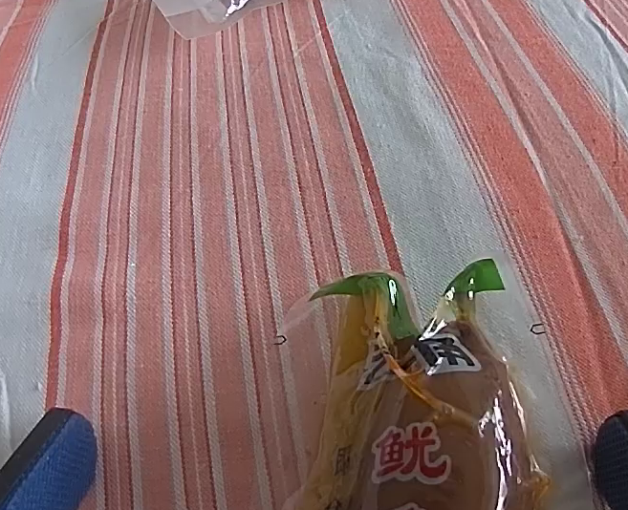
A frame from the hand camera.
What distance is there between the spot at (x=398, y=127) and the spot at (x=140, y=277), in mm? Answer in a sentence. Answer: In the real scene, the spot at (x=398, y=127) and the spot at (x=140, y=277) are separated by 80mm, point to point.
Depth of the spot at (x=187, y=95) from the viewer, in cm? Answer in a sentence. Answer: From where the picture was taken, the spot at (x=187, y=95) is about 17.3cm away.
